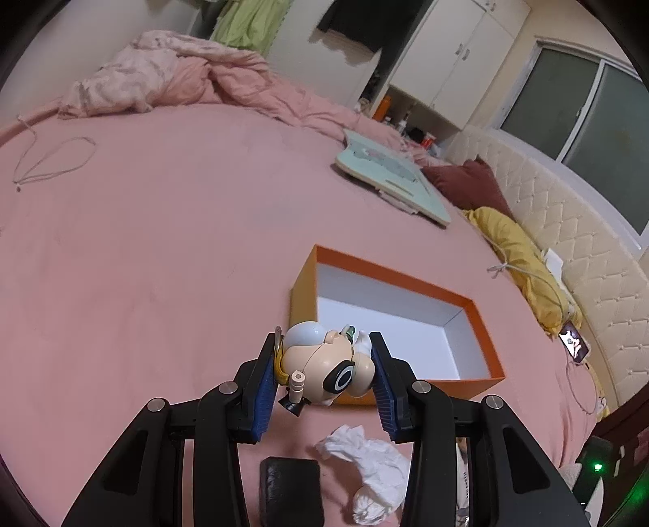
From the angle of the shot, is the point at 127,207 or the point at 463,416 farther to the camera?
the point at 127,207

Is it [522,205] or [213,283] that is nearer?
[213,283]

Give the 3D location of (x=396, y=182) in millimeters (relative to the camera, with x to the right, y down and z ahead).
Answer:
(212, -270, 674)

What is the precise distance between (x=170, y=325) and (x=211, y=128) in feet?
1.936

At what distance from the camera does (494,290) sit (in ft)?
1.754

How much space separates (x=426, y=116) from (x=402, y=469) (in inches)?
79.41

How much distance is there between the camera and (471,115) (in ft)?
4.216

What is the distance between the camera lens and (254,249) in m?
0.295

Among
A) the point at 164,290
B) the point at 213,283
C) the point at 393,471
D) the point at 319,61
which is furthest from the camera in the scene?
the point at 319,61

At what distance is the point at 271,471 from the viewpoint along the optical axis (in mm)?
122

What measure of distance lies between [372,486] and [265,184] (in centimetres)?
44.9

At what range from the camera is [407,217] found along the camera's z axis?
59.1 cm

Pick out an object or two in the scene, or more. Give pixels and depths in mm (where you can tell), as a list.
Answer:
- black block (290, 491)
- pale green board (394, 182): 662 mm
- open orange box (479, 324): 283 mm
- small cartoon figurine (325, 365): 89 mm

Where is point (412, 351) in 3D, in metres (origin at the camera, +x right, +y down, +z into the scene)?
(0.108, 0.093, 0.282)

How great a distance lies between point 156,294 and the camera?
0.647 feet

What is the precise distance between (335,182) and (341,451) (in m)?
0.536

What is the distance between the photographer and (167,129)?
0.450 meters

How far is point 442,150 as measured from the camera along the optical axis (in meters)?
1.574
